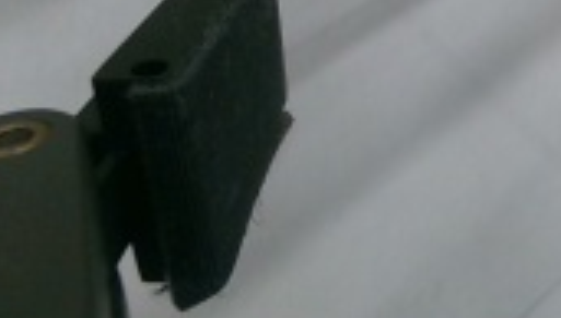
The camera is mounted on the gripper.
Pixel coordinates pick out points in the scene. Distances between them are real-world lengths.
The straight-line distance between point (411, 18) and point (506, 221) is 6.5 cm.
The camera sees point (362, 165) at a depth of 17.5 cm.
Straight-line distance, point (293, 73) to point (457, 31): 4.7 cm.
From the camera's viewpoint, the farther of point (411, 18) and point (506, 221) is point (411, 18).
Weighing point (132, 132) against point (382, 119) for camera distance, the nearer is point (132, 132).
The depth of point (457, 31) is 19.1 cm.
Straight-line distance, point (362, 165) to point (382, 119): 1.4 cm.
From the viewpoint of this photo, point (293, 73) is 19.1 cm away.
